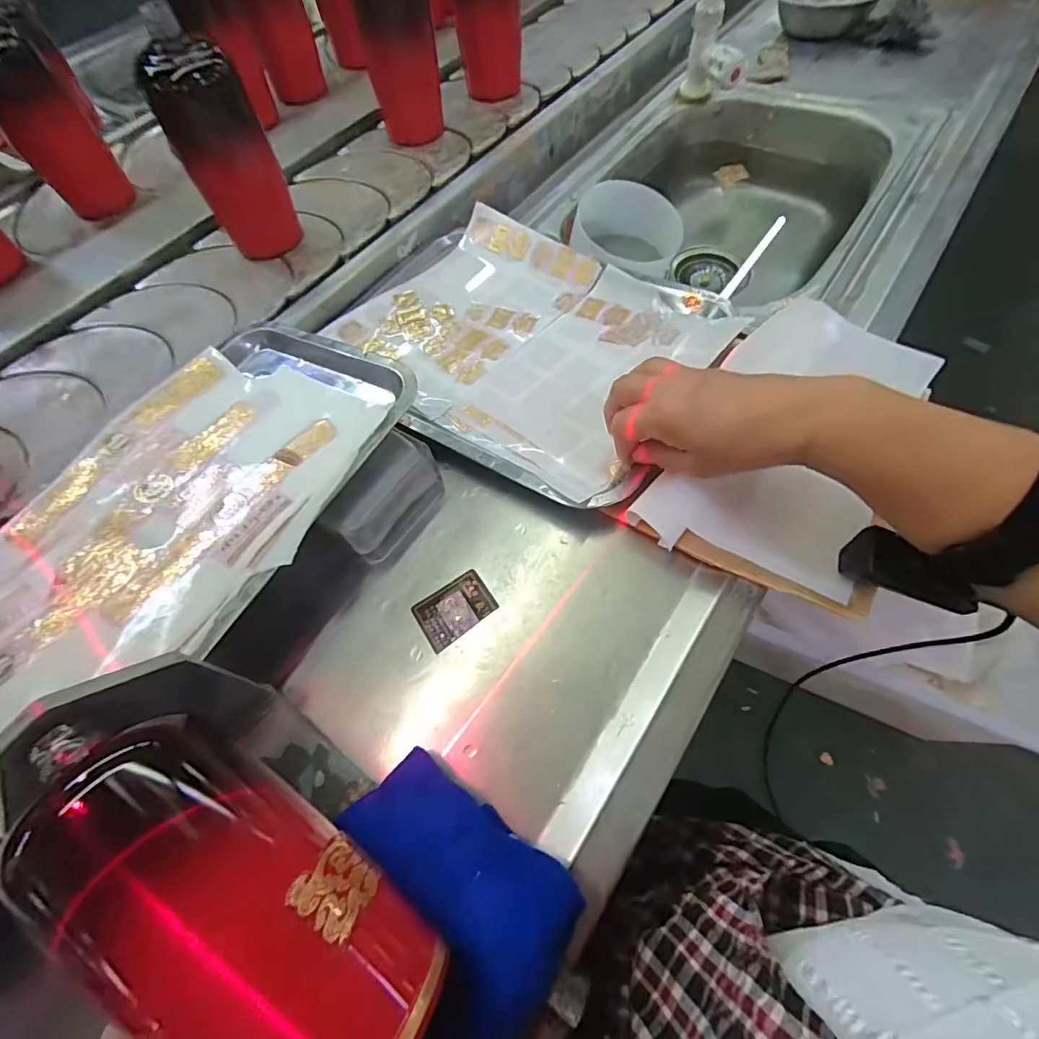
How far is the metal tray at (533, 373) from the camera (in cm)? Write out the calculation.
Endpoints: (323, 329), (638, 485)
Actual size ~ 33.1 cm
Size in the image = sqrt((638 - 323)**2 + (485 - 329)**2) = 352 px
Focal length ~ 490 px
Distance = focal length * actual size / size in the image = 490 * 33.1 / 352 = 46.1 cm
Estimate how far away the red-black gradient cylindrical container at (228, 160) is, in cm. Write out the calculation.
Endpoints: (166, 40), (281, 257)
Actual size ~ 23.7 cm
Size in the image = sqrt((281 - 166)**2 + (257 - 40)**2) = 246 px
Distance = focal length * actual size / size in the image = 490 * 23.7 / 246 = 47.2 cm
